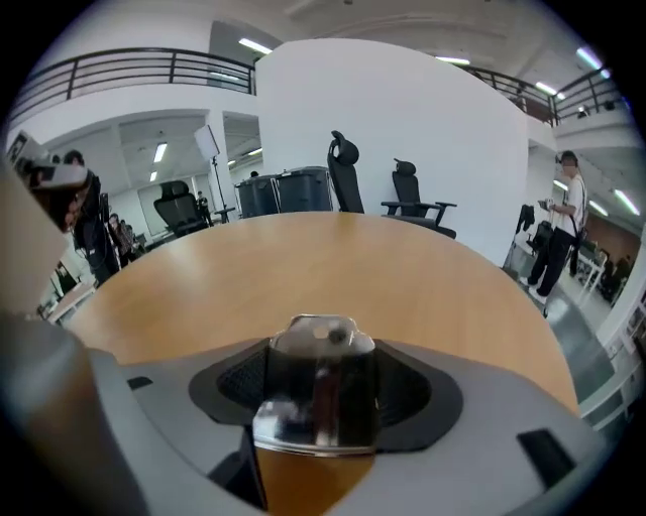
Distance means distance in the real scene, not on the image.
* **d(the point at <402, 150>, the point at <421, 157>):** 0.26 metres
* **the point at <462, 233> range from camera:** 1.62 metres
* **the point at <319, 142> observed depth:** 1.99 metres
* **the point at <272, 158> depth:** 2.50 metres
